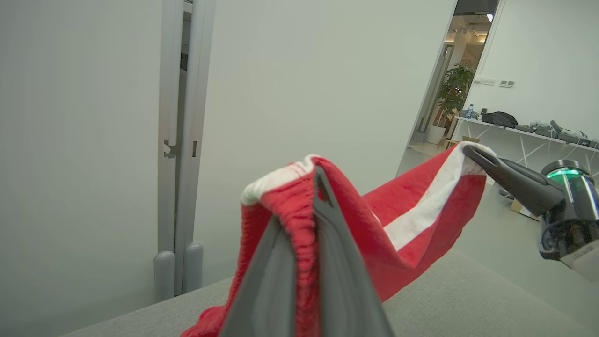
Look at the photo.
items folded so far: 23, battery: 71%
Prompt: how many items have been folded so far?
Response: 23 items

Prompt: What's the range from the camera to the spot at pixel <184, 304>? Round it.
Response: 29 centimetres

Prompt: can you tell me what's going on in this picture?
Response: a gripper in the foreground and another robot arm on the right are holding up a red and white piece of fabric over a grey surface, with white walls or panels behind.

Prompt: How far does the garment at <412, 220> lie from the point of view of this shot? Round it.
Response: 18 centimetres

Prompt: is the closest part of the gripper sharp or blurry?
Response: it's blurry

